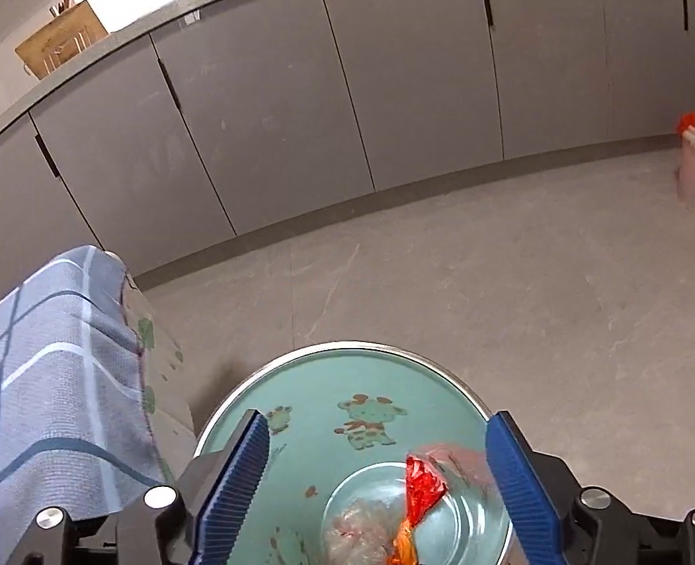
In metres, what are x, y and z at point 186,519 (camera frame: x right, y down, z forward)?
(-0.033, 0.046, 0.067)

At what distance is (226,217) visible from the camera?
1.139 m

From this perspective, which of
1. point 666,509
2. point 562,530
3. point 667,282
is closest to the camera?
point 562,530

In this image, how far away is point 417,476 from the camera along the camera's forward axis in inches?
15.23

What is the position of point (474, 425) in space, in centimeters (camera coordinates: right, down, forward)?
(8.2, 9.2, 24.5)

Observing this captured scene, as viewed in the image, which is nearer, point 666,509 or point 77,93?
point 666,509

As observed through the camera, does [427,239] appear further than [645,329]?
Yes

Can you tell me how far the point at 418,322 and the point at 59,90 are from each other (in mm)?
1113

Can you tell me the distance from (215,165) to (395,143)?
491 millimetres

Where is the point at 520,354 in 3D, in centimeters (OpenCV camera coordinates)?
(32.9, 13.5, 72.3)

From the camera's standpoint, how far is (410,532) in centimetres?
35.8

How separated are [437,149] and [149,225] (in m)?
0.861

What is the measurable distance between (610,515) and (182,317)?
3.859 ft

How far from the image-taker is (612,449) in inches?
20.57

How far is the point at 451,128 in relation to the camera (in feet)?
3.467

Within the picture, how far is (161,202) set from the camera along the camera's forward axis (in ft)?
3.514

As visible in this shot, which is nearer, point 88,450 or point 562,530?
point 562,530

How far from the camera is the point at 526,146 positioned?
3.643 ft

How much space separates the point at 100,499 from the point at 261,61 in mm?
974

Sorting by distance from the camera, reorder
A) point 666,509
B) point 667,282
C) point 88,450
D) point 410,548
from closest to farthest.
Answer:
point 88,450
point 410,548
point 666,509
point 667,282

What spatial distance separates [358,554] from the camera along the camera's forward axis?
322 millimetres

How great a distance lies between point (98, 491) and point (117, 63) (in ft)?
3.369

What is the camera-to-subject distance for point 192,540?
2.40 inches
